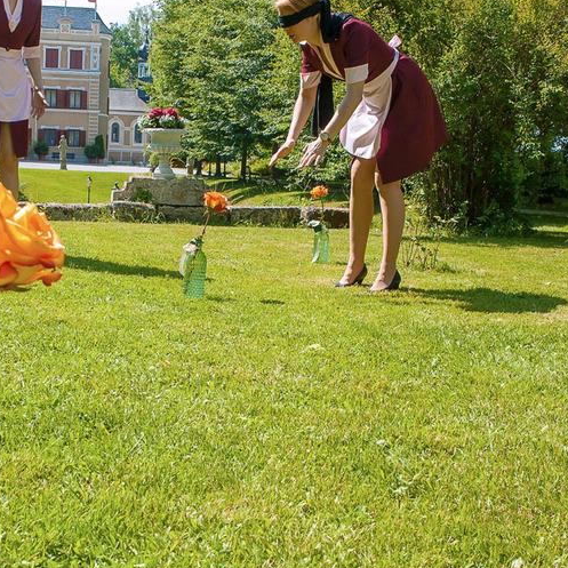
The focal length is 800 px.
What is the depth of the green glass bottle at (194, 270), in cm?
487.9
